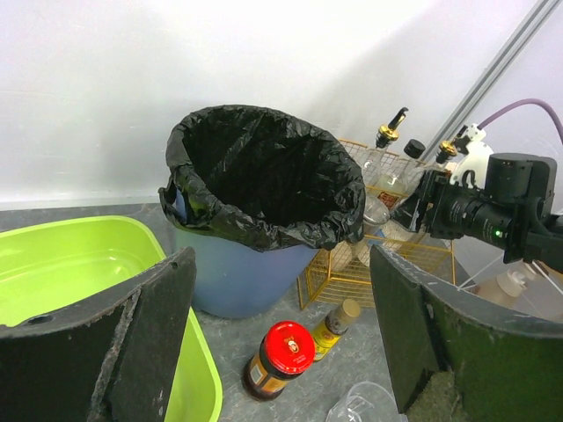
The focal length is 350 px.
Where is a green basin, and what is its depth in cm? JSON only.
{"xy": [59, 263], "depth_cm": 52.5}
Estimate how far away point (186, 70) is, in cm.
55.0
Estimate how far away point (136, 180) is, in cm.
66.9
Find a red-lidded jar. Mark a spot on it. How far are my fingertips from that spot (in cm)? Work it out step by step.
Where the fingertips would meet: at (281, 257), depth ≈ 14.9 cm
Red-lidded jar: at (286, 352), depth ≈ 42.2 cm
Ahead = object depth − fingertip depth = 42.2 − 14.9 = 27.3 cm
Right of the fingertips ≈ 0.2 cm
Down from the fingertips ≈ 15.3 cm
Distance = √(ahead² + right² + down²) = √(27.3² + 0.2² + 15.3²) = 31.3 cm
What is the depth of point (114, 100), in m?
0.540
